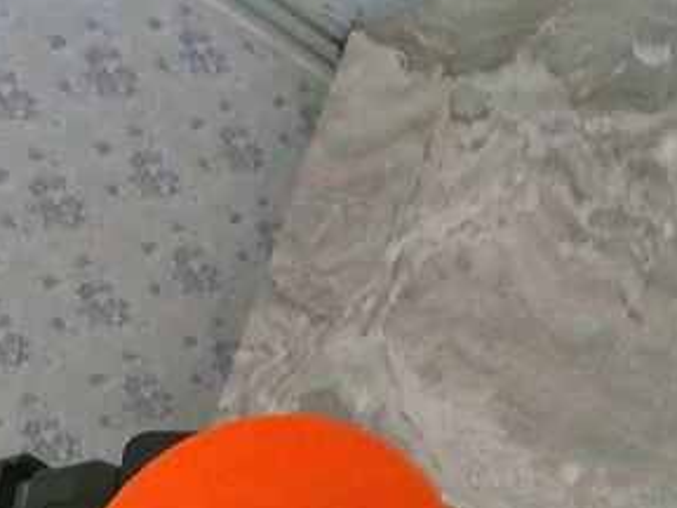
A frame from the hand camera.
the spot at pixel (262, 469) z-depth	9.0 cm
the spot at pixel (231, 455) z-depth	9.2 cm
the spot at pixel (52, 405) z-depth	71.7 cm
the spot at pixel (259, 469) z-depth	9.1 cm
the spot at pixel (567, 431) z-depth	44.3 cm
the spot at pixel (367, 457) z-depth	8.9 cm
